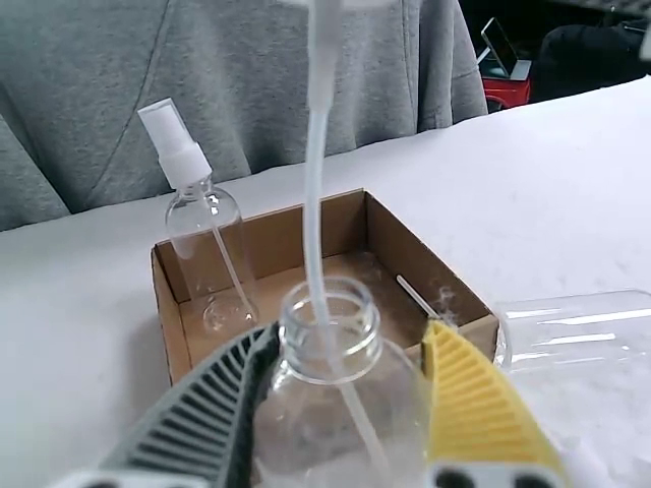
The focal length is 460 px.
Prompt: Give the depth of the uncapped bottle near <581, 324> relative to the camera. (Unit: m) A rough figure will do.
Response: 0.28 m

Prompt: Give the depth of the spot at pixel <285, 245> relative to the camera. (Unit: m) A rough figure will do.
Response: 0.37 m

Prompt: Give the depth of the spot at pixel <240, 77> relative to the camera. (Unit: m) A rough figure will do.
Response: 0.47 m

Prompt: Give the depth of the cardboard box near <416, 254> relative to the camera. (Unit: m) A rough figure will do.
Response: 0.31 m

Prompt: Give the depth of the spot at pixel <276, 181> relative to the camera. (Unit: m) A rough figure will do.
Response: 0.51 m

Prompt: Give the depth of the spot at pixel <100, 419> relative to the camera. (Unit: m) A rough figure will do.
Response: 0.29 m

